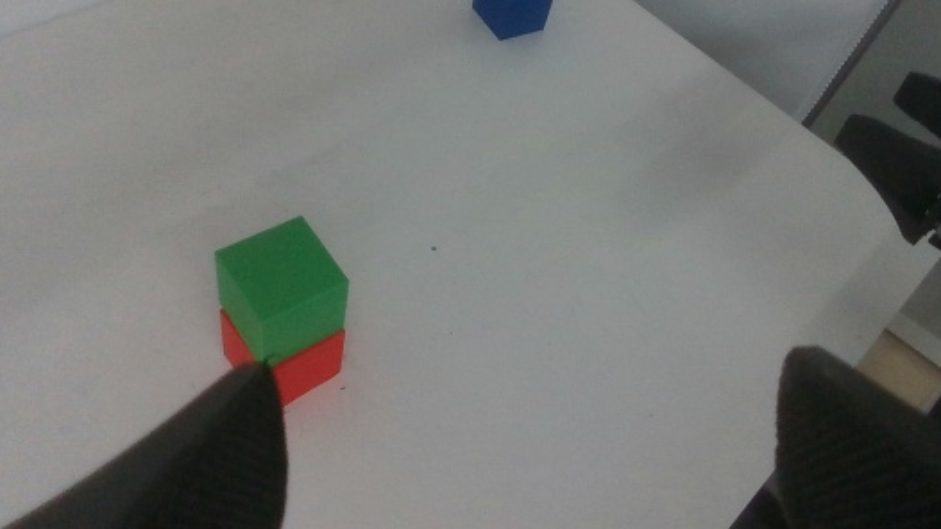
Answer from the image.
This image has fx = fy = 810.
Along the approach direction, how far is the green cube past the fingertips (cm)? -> The green cube is 27.0cm ahead.
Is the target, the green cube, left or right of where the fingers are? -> Hmm, left.
